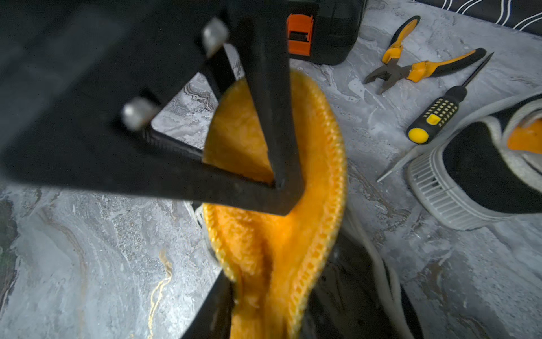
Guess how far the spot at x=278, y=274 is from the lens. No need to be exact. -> 80 millimeters
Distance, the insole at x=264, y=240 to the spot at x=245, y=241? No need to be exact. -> 9 millimeters
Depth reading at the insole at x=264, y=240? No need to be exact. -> 89 millimeters
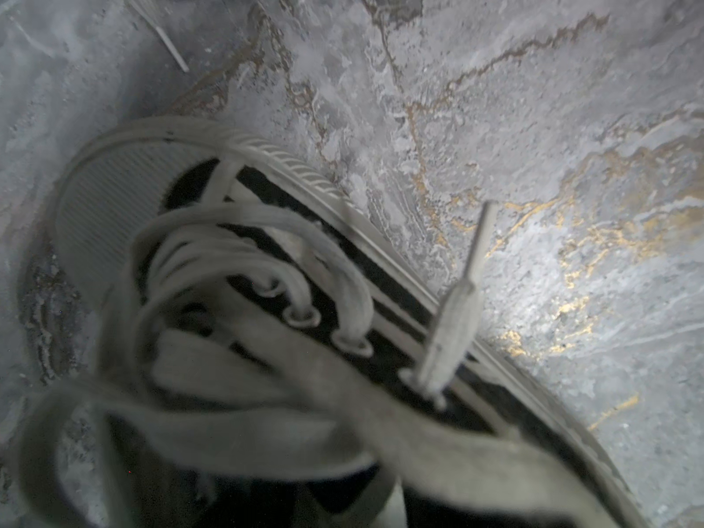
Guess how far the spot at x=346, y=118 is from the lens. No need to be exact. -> 120 millimeters
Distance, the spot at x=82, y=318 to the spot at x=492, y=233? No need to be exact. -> 209 millimeters
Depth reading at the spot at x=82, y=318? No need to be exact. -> 159 millimeters
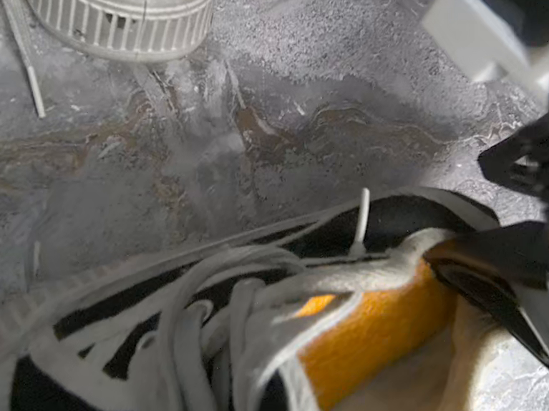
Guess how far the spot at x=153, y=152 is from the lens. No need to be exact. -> 202 millimeters
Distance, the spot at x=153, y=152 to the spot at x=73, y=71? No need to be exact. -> 43 millimeters
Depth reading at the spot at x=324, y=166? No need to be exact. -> 233 millimeters
